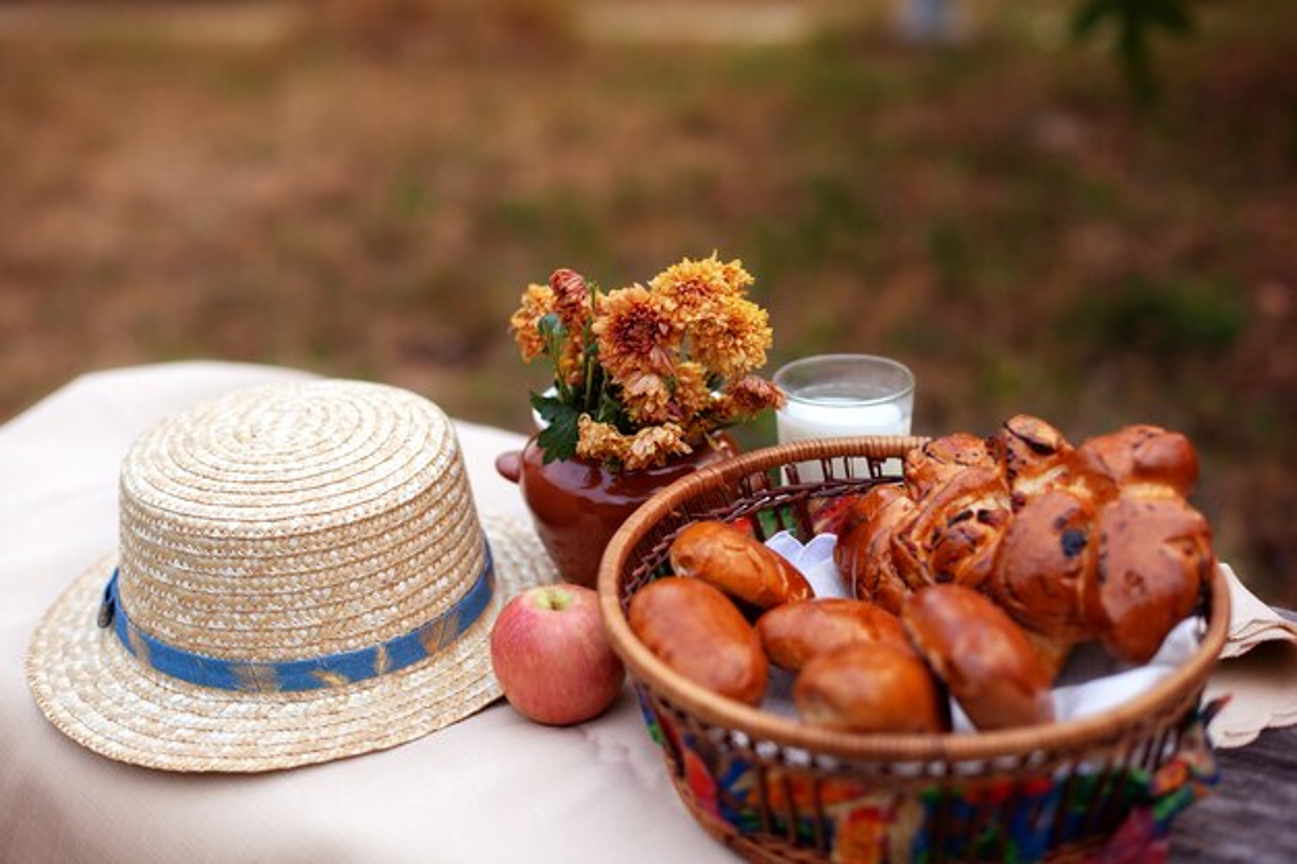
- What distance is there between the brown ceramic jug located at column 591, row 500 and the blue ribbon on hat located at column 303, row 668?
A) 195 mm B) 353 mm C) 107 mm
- A) 195 mm
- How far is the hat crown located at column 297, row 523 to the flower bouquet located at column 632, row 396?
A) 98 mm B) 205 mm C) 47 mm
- B) 205 mm
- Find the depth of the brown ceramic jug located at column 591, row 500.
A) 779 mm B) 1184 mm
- B) 1184 mm
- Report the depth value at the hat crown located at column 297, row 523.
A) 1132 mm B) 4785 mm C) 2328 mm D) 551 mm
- A) 1132 mm
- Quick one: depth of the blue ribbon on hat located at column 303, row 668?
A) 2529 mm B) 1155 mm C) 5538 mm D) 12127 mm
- B) 1155 mm
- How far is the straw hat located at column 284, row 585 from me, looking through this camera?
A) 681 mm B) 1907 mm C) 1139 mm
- C) 1139 mm
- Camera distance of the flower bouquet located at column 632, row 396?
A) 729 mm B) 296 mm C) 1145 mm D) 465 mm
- C) 1145 mm
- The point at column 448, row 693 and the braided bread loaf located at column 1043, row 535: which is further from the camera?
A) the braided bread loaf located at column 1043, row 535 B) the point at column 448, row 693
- B) the point at column 448, row 693
